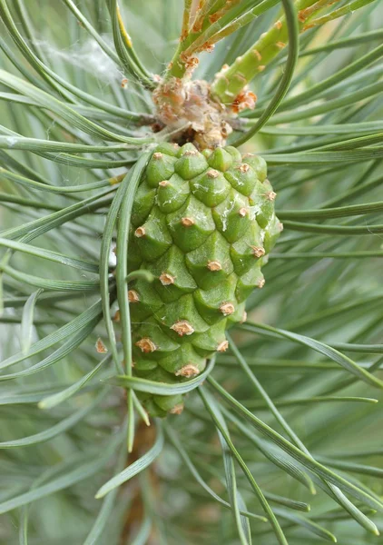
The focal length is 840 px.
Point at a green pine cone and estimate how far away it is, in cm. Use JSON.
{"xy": [193, 258], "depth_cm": 12.2}
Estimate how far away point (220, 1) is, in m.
0.115
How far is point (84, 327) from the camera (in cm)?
12.2
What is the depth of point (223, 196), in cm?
12.2
